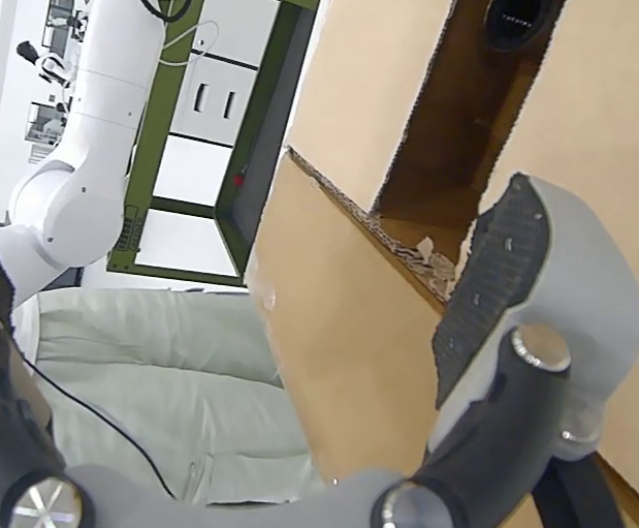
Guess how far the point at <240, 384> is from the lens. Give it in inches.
33 inches
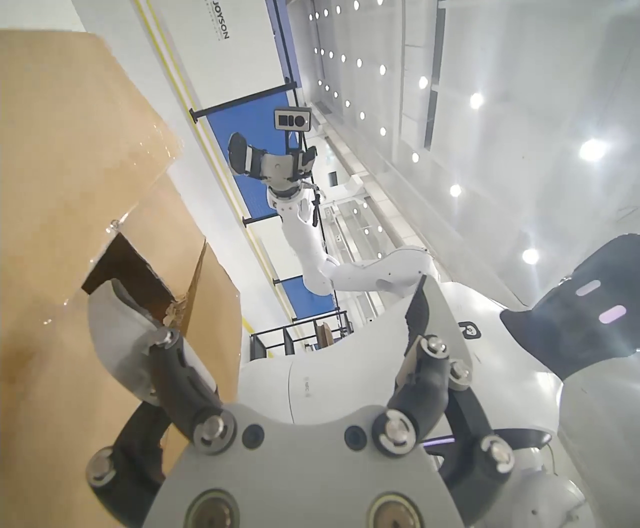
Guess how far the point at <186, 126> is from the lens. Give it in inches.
93 inches
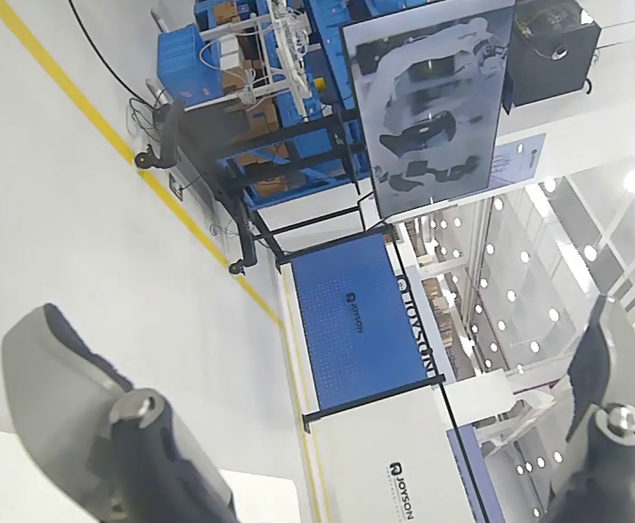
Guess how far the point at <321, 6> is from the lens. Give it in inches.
130 inches
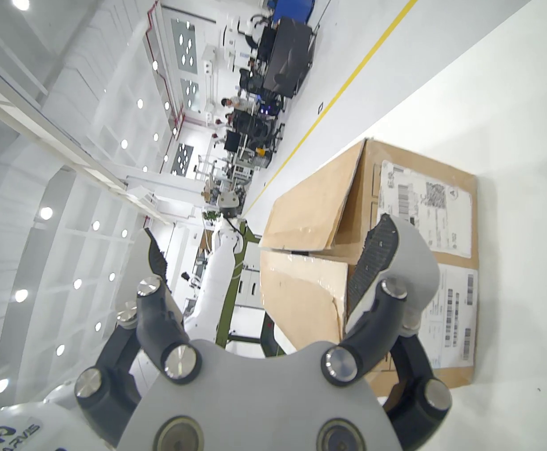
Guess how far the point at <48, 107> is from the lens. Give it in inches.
122 inches
